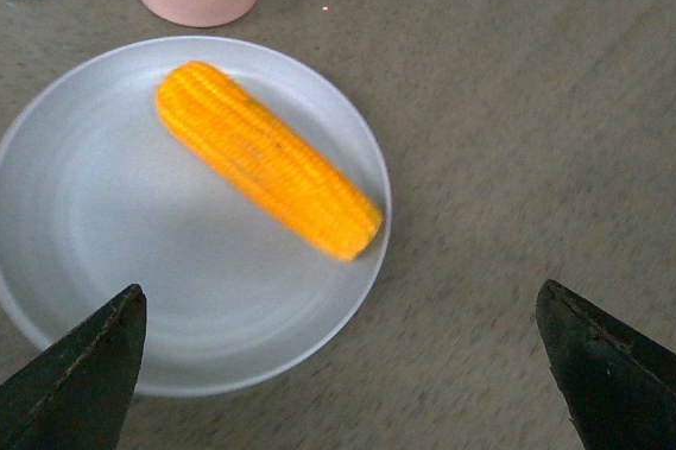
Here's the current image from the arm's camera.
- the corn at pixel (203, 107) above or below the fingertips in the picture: above
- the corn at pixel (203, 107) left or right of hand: left
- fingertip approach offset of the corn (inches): 7
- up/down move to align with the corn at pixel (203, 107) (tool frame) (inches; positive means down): 1
